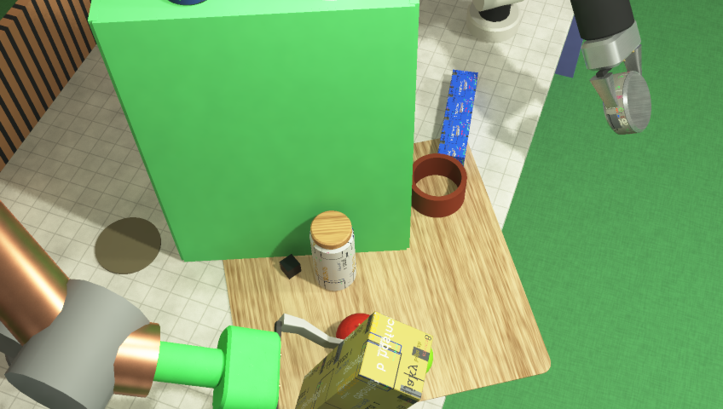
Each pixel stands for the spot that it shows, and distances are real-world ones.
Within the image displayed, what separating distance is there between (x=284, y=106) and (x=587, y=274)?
127.7cm

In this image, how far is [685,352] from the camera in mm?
1984

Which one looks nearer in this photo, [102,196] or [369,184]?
[369,184]

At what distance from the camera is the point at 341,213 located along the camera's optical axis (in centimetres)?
121.8

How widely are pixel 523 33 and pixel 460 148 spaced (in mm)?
330

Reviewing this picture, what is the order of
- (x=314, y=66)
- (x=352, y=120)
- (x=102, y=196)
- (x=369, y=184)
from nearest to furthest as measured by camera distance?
(x=314, y=66), (x=352, y=120), (x=369, y=184), (x=102, y=196)

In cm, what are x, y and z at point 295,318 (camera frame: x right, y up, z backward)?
(-7.2, -12.5, -93.8)

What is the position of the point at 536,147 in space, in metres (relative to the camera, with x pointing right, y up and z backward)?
(0.477, 0.154, -2.329)

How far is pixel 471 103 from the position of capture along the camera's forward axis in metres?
1.46

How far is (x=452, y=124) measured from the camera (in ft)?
4.70

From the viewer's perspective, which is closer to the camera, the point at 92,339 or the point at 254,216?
the point at 92,339

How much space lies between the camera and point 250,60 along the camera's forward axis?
97.6 cm

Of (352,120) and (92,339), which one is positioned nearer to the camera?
(92,339)

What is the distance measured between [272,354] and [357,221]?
405 millimetres

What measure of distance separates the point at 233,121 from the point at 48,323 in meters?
0.36

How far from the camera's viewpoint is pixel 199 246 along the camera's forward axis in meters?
1.30

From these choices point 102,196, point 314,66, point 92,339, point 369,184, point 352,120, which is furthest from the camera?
point 102,196

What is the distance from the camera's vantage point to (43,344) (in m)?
0.79

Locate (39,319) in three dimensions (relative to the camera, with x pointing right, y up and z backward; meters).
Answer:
(-0.304, -0.109, -0.808)

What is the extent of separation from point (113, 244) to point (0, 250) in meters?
0.54

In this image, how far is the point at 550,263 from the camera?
2.12 m

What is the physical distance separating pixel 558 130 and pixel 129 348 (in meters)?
1.75

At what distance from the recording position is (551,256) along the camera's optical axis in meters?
2.14
